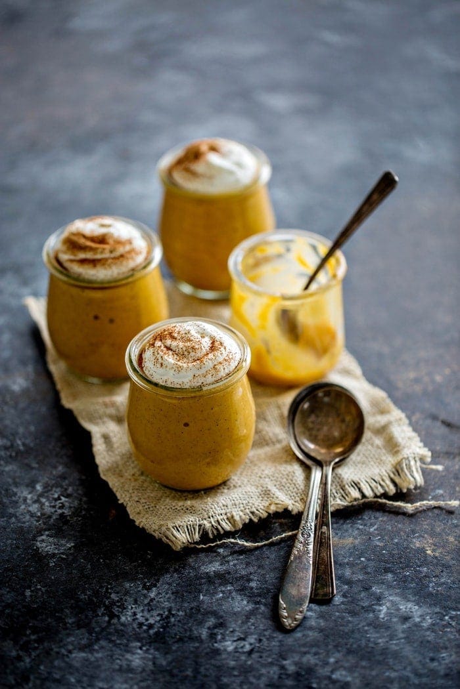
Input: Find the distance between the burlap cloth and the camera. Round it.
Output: roughly 71 centimetres
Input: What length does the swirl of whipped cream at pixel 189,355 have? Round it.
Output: roughly 5 centimetres
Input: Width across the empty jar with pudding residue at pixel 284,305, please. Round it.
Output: roughly 7 centimetres
